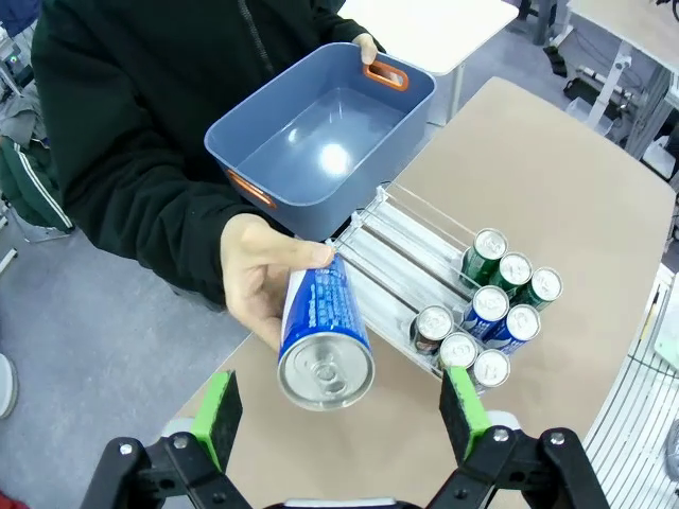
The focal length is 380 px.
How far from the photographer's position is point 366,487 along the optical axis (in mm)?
532

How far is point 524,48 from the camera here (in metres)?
2.292

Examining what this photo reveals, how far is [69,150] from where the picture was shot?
40.0 centimetres

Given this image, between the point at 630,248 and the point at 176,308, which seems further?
the point at 176,308

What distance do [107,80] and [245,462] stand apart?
24.59 inches

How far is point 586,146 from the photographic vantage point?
77.5 cm

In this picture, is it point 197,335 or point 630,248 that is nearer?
point 630,248

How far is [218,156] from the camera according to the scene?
0.430 m

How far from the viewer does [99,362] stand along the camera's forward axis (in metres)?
1.556

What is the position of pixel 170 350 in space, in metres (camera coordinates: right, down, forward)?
(-0.772, 0.425, 1.573)

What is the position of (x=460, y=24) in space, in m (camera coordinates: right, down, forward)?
(0.386, -0.745, 1.026)

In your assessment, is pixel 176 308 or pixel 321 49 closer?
pixel 321 49

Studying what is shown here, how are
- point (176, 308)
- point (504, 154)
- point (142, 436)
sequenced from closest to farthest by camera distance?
point (504, 154)
point (142, 436)
point (176, 308)

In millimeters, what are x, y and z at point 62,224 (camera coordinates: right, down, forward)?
(-1501, -174, 1663)

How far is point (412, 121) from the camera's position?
459 millimetres

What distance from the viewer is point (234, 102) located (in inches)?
20.84

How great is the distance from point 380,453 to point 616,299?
1.775 feet

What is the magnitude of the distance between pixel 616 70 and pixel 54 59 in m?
1.880

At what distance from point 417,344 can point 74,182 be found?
1.802 ft

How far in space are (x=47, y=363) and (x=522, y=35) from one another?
3.846 meters

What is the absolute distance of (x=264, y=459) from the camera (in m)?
0.563

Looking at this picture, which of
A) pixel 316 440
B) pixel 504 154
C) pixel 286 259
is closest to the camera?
pixel 286 259

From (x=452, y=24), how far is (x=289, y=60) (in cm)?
77.4
